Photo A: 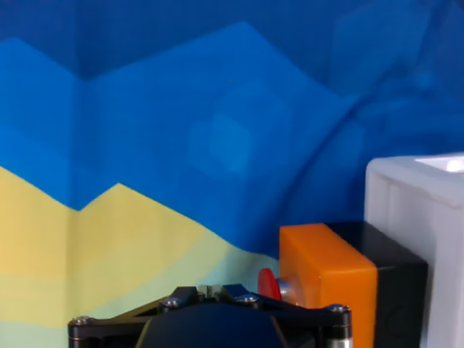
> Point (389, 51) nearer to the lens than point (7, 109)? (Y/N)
N
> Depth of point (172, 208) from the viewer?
11.2 inches
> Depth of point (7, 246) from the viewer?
10.1 inches
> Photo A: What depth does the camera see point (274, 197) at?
12.1 inches
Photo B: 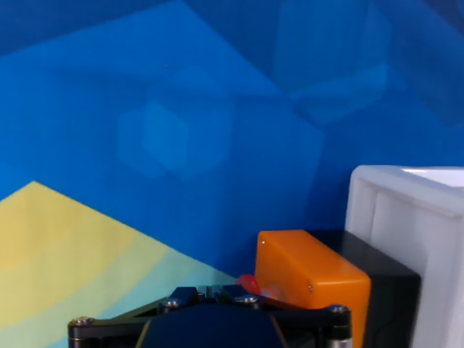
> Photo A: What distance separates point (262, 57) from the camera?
11.1 inches
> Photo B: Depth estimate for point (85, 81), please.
9.9 inches
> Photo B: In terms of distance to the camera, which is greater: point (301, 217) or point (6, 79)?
point (301, 217)
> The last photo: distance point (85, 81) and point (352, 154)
7.2 inches
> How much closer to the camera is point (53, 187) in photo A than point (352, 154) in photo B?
2.0 inches
